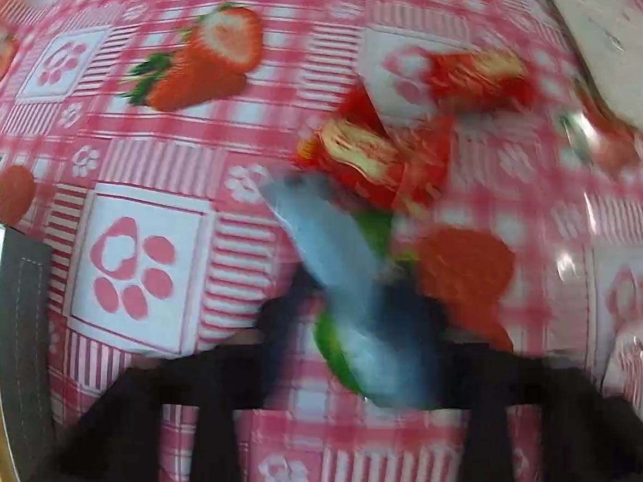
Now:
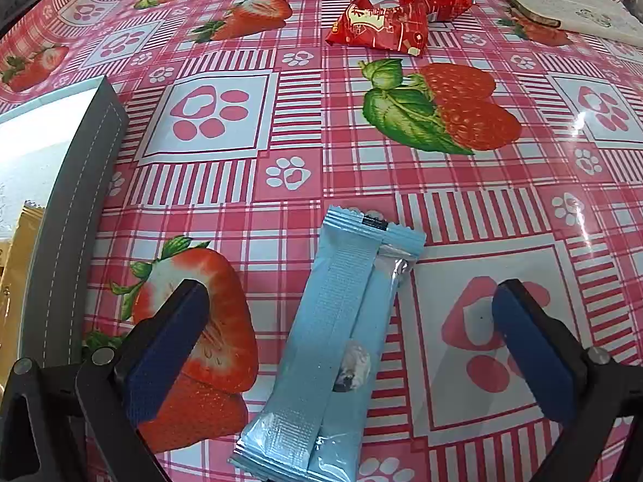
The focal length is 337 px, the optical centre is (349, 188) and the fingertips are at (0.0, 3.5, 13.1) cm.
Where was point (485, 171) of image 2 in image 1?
[437, 433]
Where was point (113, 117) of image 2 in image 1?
[29, 271]
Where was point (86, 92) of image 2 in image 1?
out of view
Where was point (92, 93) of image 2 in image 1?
[0, 237]
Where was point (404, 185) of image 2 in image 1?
[338, 443]
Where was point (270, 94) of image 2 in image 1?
[201, 259]
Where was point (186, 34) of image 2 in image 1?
[124, 74]
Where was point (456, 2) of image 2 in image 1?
[509, 95]
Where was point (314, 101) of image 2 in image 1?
[255, 292]
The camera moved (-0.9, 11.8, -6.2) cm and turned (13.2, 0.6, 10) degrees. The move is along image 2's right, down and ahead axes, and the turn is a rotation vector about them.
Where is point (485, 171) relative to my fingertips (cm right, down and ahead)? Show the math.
Match in image 1: (437, 433)
Lens distortion: too large to triangulate
Depth ≈ 14.3 cm
Right of the camera ≈ 6.1 cm
Down from the camera ≈ -0.8 cm
From the fingertips = (right, down, depth) - fingertips = (6.1, -0.8, 14.3) - (0.0, 3.5, 13.1) = (6.1, -4.3, 1.2) cm
Is that point where the fingertips would close? no
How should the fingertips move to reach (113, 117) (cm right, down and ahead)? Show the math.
Match in image 1: (29, 271)
Lens distortion: too large to triangulate
Depth ≈ 14.1 cm
Right of the camera ≈ -12.4 cm
Down from the camera ≈ -3.7 cm
From the fingertips = (right, down, depth) - fingertips = (-12.4, -3.7, 14.1) - (0.0, 3.5, 13.1) = (-12.4, -7.2, 1.0) cm
Is that point where the fingertips would close? no
